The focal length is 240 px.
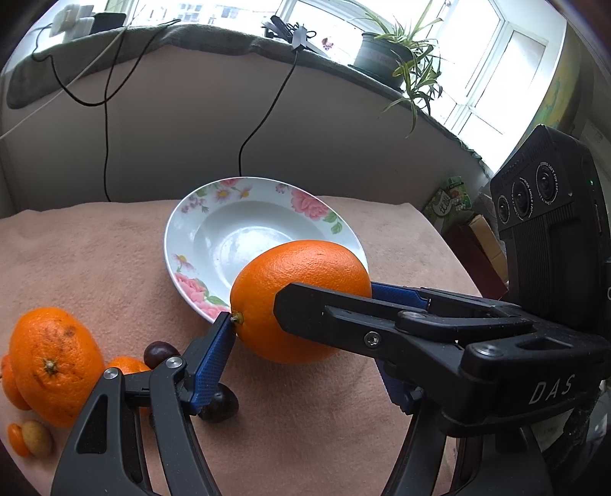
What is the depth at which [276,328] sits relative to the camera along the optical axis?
91mm

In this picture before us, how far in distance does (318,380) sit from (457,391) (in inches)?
5.55

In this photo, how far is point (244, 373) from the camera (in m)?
0.145

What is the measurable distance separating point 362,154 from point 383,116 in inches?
4.04

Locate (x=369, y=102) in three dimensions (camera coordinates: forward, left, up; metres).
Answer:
(0.374, -0.133, 0.294)

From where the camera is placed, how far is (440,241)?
387 millimetres

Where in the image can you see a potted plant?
[397,57]

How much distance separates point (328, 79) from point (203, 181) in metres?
0.279

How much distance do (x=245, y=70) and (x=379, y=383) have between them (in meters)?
0.411

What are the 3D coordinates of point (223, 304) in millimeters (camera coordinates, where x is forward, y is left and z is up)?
(153, 53, -35)

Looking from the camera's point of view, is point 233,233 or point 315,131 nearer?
point 233,233

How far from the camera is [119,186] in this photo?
0.959 ft

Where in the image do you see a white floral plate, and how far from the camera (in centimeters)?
(267, 213), 24.3 centimeters

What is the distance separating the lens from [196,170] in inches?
13.73

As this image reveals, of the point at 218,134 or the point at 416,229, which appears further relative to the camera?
the point at 416,229

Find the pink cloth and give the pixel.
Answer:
[95,260]

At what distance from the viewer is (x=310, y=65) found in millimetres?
280

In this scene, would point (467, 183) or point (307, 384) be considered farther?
point (467, 183)

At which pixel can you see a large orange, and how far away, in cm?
[305,267], 10.1 cm

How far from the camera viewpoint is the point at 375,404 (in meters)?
0.154

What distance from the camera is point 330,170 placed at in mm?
481
